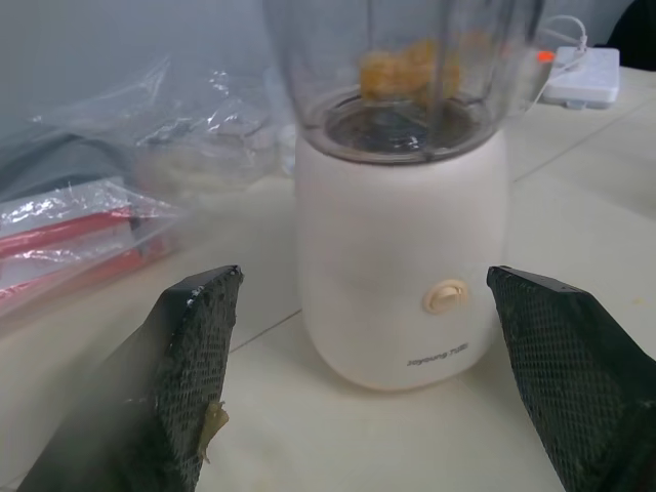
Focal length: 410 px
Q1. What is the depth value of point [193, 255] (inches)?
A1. The camera is 15.0 inches from point [193, 255].

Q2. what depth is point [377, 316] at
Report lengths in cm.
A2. The camera is 22.6 centimeters from point [377, 316].

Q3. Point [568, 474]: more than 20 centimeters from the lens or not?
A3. Nope

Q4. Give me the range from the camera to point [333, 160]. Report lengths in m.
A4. The depth is 0.194 meters.

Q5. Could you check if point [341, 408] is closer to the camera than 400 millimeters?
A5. Yep

